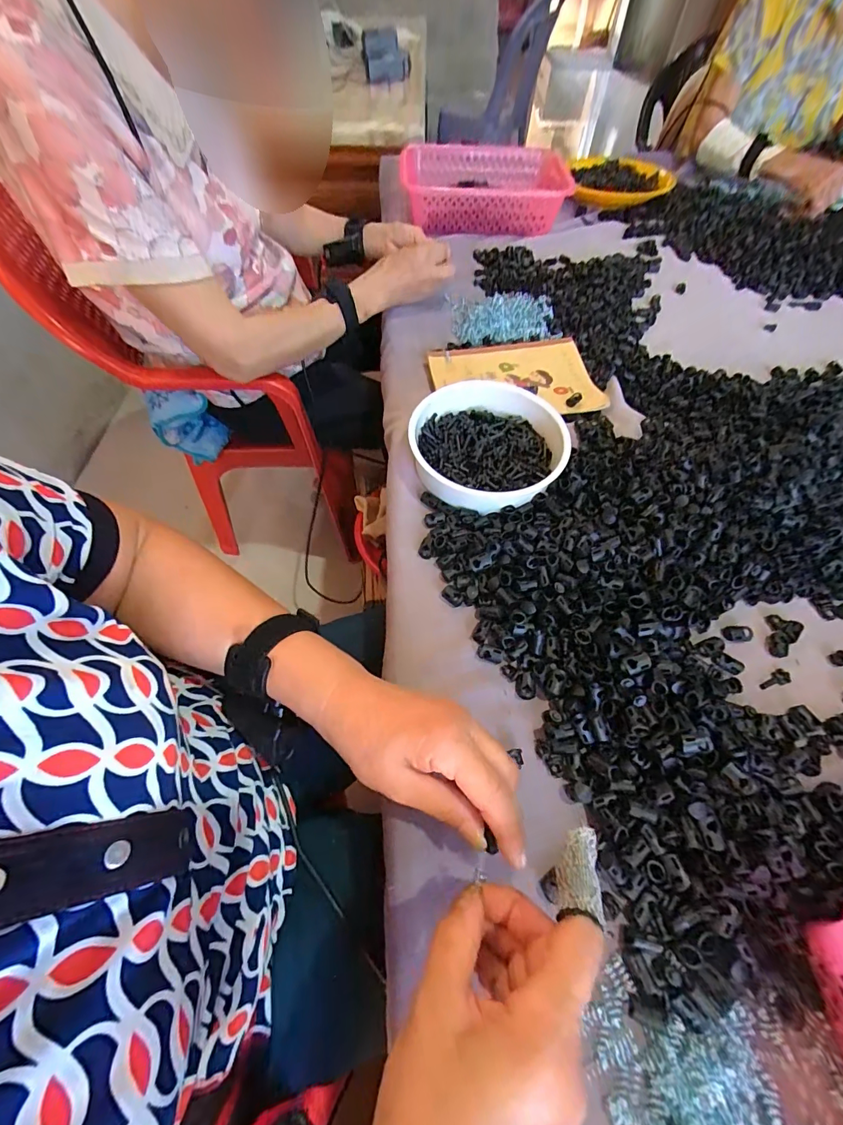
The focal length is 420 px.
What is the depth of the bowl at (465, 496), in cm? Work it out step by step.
Endpoints: (409, 447), (572, 447)
Real size ≈ 17.3 cm
Apparent size = 572 - 409 = 163 px
Distance = focal length × real size / apparent size = 420 × 17.3 / 163 = 44.6 cm
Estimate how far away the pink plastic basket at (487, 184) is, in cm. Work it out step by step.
Endpoints: (401, 185), (575, 185)
Real size ≈ 33.2 cm
Apparent size = 575 - 401 = 174 px
Distance = focal length × real size / apparent size = 420 × 33.2 / 174 = 80.1 cm
